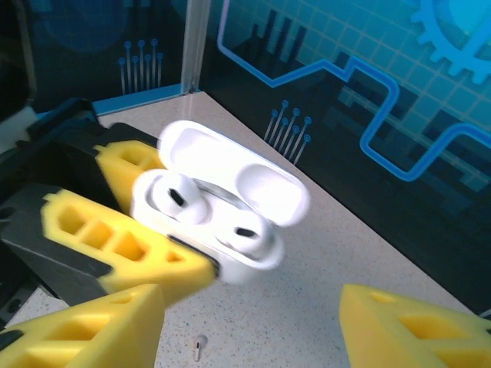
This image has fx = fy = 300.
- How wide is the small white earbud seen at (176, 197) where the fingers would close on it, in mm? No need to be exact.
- ~15 mm
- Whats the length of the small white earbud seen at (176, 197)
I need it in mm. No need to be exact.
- ~22 mm
